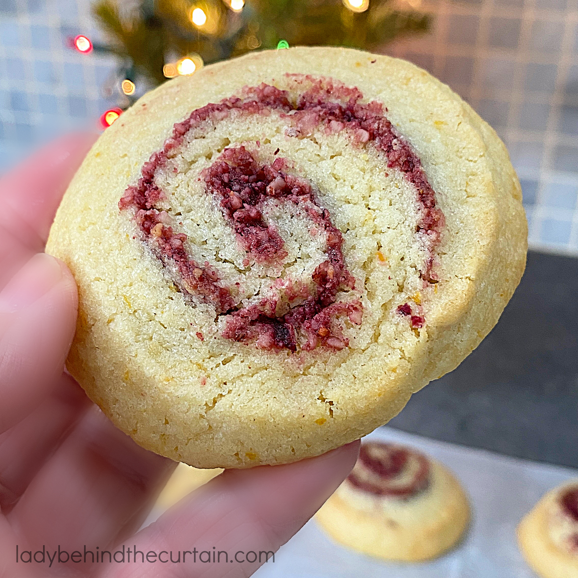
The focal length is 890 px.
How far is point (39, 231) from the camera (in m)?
0.320
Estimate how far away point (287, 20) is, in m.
0.371
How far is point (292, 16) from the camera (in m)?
0.371
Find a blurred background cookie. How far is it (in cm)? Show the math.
Pixel: (396, 505)
Opposite edges: (327, 500), (469, 510)
Apparent size = √((469 − 327)² + (510 − 500)²) = 142 px
Real size ≈ 6.0 cm
Distance = focal length × real size / apparent size = 890 × 6.0 / 142 = 37.6 cm
